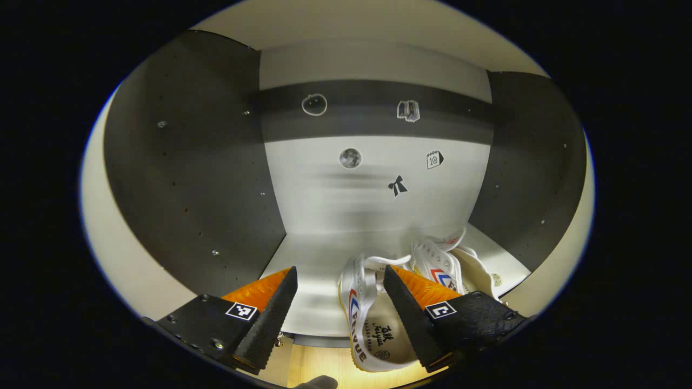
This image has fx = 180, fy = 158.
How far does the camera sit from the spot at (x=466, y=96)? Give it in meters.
0.227

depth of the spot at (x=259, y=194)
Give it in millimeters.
261

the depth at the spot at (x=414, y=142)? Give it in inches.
11.1

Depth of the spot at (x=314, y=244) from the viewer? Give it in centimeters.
34.3

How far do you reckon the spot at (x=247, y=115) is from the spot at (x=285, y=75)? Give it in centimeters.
10.3

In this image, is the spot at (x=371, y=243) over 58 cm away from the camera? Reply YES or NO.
NO.

